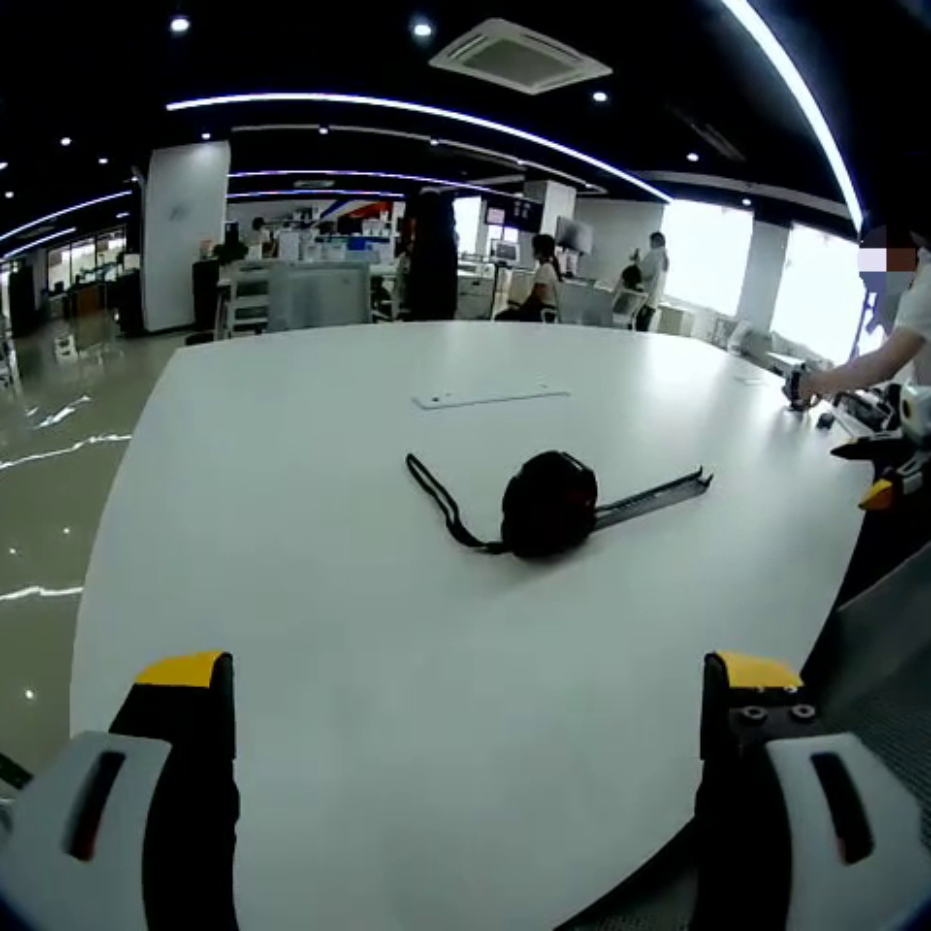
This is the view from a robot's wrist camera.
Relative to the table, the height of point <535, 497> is 2.4 in.
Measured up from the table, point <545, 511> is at 2.1 in.
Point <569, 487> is 2.8 in above the table.
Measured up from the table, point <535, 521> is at 1.6 in.
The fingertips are 5.3 in off the table.
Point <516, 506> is 1.8 in above the table.
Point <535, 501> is 2.2 in above the table.
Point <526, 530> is 1.2 in above the table.
